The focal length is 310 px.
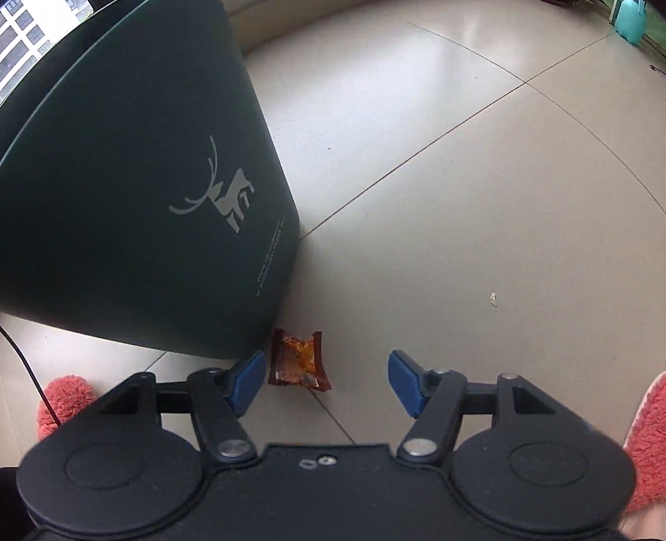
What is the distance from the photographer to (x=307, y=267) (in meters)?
0.33

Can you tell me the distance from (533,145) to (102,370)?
0.69m

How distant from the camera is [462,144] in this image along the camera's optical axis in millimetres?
372

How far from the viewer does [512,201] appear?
1.090 ft

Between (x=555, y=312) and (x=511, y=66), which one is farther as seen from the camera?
(x=511, y=66)

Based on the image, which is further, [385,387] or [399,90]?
[399,90]

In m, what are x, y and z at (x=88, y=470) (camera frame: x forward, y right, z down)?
(0.037, -0.047, 0.038)

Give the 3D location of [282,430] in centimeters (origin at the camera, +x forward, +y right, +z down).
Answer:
(27.3, -4.7, 15.2)

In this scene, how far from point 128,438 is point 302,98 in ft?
1.62

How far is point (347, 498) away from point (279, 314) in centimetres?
28.3

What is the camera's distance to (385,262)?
322 millimetres

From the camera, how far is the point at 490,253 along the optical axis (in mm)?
311

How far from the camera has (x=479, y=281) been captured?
0.990 ft

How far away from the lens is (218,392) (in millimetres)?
79

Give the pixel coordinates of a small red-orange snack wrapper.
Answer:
[299,361]

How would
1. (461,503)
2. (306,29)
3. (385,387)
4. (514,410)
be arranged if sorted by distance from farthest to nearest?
(306,29), (385,387), (514,410), (461,503)

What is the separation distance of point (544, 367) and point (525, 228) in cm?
15.9

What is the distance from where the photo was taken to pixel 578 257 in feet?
0.97

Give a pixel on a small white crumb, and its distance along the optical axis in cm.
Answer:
(493, 298), 29.3 cm
